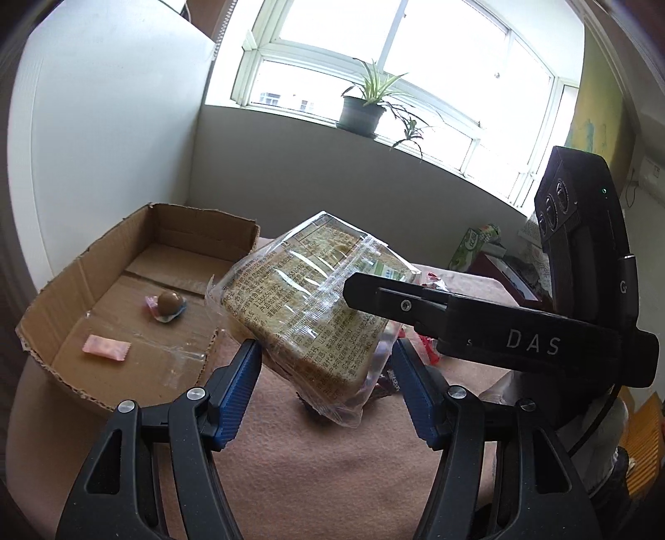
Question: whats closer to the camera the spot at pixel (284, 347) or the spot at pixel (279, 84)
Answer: The spot at pixel (284, 347).

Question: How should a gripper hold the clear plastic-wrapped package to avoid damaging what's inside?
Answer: Gently, without squeezing hard

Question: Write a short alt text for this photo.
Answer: A black gripper holds a plastic-wrapped package beside an open cardboard box near a bright window.

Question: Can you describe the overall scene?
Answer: A black two-jawed gripper is at a clear-wrapped package over a surface covered with pinkish cloth. An open cardboard box with a couple of small items inside sits to the left. Behind them, a potted plant stands on the sill of a wide, bright window.

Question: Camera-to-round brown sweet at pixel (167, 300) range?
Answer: 8.4 inches.

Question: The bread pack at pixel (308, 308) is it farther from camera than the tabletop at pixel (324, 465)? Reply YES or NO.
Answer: NO.

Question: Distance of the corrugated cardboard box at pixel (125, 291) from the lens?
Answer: 8.6 inches.

